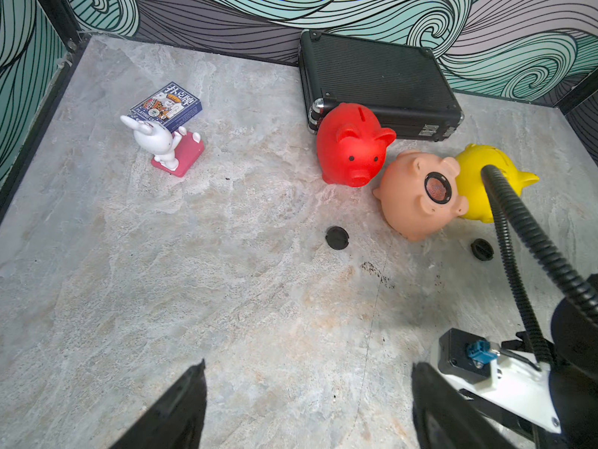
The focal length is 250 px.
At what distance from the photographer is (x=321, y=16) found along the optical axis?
1.667ft

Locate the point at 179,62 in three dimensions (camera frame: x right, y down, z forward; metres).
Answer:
(-0.223, -0.284, 0.486)

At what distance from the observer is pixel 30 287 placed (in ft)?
0.989

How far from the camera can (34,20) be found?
1.407ft

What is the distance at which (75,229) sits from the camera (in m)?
0.336

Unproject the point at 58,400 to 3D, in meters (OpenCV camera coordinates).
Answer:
(-0.245, 0.168, 0.261)

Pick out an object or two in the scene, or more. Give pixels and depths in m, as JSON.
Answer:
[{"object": "red pig", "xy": [351, 152], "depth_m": 0.354}, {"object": "peach pig", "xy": [417, 199], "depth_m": 0.334}, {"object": "black case", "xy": [374, 73], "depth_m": 0.456}, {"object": "table", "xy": [150, 290], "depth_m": 0.316}]

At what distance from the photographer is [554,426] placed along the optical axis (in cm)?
18.1

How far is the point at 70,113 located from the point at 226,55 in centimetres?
30.6

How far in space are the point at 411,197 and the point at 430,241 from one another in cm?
10.4

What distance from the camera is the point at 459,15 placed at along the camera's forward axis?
0.512 meters

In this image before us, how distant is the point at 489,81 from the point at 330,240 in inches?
25.07

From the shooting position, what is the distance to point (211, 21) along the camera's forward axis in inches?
20.02

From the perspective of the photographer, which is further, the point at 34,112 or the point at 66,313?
the point at 34,112

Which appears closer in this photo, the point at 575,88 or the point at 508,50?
the point at 508,50

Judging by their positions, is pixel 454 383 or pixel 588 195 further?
pixel 588 195

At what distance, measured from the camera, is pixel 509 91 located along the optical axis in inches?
25.98

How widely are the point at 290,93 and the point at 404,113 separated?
21.6cm
